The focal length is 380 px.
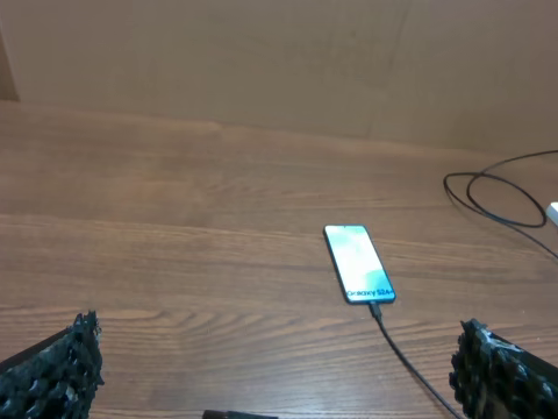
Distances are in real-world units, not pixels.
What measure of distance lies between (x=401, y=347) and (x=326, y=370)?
11.1cm

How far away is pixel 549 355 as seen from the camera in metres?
0.51

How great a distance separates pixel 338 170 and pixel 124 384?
0.56 meters

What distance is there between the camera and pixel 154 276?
518 mm

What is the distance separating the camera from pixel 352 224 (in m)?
0.67

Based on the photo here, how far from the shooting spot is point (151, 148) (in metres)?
0.77

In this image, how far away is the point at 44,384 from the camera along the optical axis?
7.6 centimetres

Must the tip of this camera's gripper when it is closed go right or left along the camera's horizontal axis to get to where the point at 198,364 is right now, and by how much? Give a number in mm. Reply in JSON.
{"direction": "left", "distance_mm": 92}

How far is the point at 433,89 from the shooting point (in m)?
0.88

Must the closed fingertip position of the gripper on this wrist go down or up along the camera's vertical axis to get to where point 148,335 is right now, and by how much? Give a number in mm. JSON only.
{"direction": "down", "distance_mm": 117}

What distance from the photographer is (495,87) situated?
0.89 meters

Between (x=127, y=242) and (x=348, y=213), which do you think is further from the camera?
(x=348, y=213)

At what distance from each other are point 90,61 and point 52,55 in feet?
0.24

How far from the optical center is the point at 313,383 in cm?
43.4

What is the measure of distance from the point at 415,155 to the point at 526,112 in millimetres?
311

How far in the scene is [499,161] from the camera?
3.121ft

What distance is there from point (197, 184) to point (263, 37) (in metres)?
0.35

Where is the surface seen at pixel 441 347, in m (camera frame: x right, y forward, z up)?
(0.215, 0.495, -0.182)

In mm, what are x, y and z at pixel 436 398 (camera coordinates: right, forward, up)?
(186, 440, -223)

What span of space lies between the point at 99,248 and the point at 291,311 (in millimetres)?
288

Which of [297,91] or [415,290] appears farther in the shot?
[297,91]

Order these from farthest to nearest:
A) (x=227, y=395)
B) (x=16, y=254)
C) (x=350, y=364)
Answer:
(x=16, y=254)
(x=350, y=364)
(x=227, y=395)

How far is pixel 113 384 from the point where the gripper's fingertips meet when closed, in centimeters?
38.5

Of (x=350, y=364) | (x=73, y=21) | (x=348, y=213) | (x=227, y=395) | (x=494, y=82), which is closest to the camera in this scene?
(x=227, y=395)

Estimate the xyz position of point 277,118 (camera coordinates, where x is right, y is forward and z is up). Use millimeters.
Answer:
(-4, 901, 217)

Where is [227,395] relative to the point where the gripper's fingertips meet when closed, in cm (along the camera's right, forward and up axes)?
(-5.6, 31.5, -16.8)

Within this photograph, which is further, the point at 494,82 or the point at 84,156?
the point at 494,82
